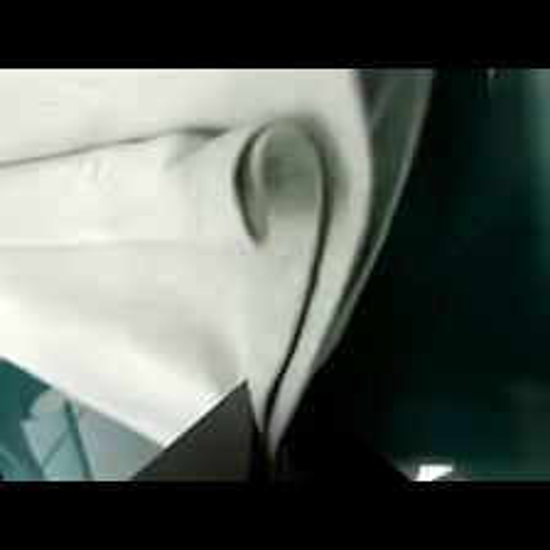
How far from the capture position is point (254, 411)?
13.8 centimetres

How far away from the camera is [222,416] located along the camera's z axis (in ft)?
0.435
